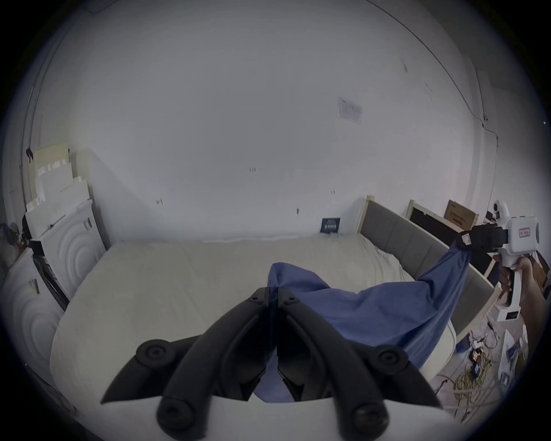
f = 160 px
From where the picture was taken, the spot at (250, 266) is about 85.2 cm away.
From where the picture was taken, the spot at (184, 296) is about 60.0 cm away.
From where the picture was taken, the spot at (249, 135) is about 90.0 cm away.
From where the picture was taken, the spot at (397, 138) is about 109.4 cm away.
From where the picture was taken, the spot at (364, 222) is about 123.4 cm away.
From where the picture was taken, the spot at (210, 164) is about 91.9 cm away.
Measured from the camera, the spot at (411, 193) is 142.0 cm away.
